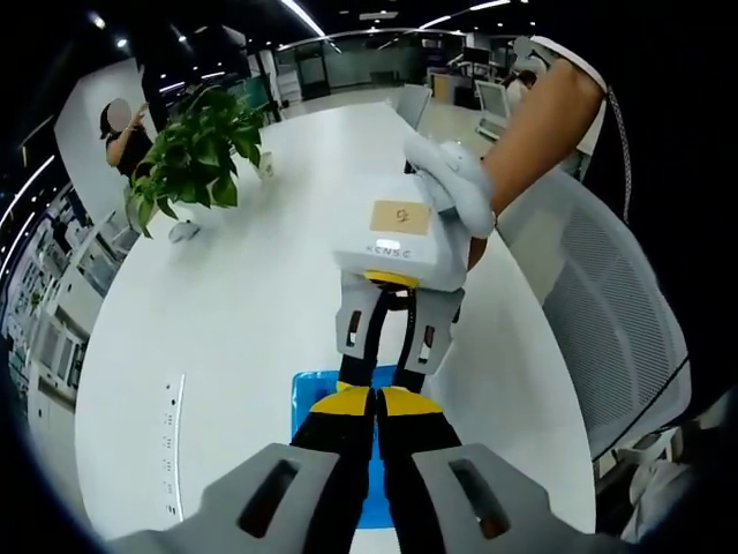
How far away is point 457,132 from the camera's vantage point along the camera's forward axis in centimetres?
281.5

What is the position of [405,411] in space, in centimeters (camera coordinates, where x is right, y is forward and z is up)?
(1.2, 8.3, -5.1)

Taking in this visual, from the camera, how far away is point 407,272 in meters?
0.11

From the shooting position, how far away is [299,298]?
14.28 inches

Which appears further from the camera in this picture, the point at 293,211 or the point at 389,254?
the point at 293,211

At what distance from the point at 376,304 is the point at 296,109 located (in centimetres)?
583.7

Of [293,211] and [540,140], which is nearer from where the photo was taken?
[540,140]

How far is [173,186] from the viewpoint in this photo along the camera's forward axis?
33.8cm

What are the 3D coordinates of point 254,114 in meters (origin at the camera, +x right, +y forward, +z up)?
(-0.275, 0.418, 0.376)

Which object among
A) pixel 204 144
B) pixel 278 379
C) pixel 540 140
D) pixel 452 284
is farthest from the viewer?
pixel 204 144

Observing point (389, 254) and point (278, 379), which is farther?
point (278, 379)

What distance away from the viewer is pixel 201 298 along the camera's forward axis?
0.39 m

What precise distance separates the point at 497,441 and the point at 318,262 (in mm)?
375

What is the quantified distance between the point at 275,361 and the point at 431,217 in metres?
0.29

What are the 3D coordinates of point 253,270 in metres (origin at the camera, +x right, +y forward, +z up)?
(-0.225, 0.414, 0.014)

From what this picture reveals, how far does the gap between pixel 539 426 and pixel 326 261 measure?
1.319 ft

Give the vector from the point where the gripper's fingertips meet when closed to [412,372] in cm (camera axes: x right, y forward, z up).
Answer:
(2.4, 4.6, -0.8)

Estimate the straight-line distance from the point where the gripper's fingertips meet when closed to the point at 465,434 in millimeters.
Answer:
183

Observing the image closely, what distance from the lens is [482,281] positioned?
34.5cm

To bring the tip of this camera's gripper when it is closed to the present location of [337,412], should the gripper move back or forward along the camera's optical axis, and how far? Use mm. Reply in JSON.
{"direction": "back", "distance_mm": 33}

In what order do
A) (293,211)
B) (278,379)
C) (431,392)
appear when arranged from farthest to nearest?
1. (293,211)
2. (278,379)
3. (431,392)

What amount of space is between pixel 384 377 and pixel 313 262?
0.24 meters

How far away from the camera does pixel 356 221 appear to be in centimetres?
10.9

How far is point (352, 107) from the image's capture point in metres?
1.26

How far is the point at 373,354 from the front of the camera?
0.18 meters

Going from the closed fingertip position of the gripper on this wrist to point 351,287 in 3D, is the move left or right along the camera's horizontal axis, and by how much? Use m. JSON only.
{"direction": "left", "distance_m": 0.020}

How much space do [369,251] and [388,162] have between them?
61.6 centimetres
